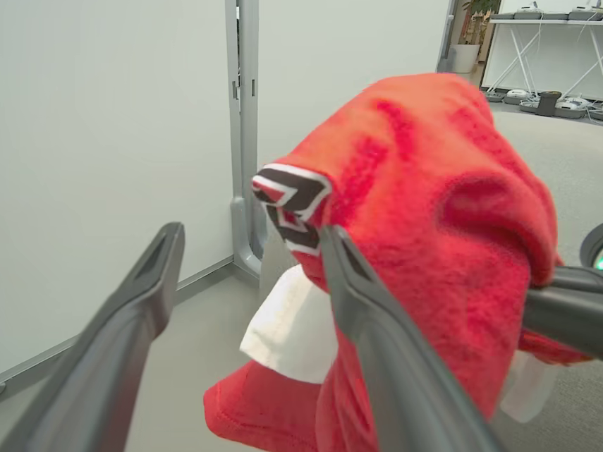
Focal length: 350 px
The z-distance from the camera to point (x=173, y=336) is 723 mm.
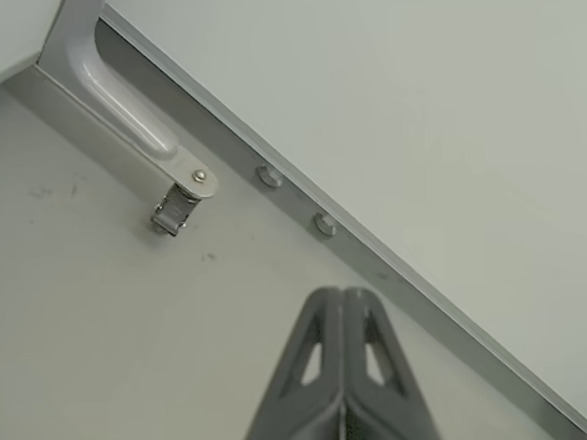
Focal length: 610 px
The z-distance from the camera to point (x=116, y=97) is 609 mm.
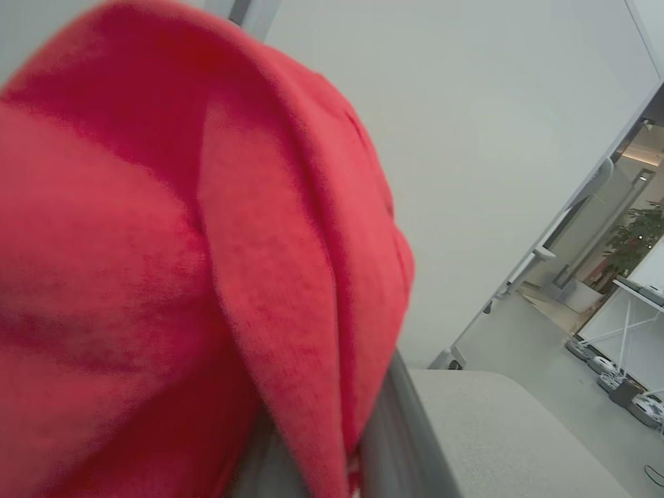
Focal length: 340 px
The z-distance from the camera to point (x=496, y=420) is 658 mm.
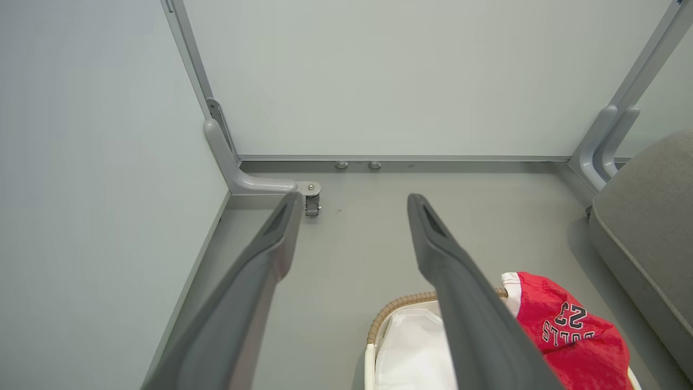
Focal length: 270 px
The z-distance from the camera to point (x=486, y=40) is 524 mm.
